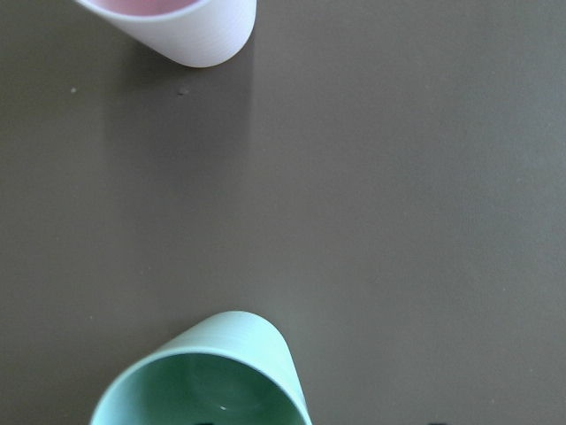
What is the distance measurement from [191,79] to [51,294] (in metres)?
0.138

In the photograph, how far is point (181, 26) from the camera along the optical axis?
5.67 inches

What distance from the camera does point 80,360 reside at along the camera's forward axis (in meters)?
0.221

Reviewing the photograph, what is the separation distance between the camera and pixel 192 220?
0.712 ft

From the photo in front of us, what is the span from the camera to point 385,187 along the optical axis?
0.699 ft

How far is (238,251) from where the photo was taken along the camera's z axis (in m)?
0.217

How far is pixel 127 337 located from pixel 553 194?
23.6 cm

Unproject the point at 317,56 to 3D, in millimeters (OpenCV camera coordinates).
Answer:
(18, -81, 213)

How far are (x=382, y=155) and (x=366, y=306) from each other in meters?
0.080

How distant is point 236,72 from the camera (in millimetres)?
214

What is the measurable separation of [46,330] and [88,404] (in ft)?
0.151

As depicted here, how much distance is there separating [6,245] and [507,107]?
0.902 feet

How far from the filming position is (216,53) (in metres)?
0.193

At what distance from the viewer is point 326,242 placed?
21.5 cm

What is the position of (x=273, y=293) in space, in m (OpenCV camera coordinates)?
(-0.006, 0.044, 0.216)

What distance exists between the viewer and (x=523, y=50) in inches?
8.24

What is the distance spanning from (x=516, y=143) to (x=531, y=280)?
71 millimetres

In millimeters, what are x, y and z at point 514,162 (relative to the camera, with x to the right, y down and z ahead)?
(119, -25, 211)
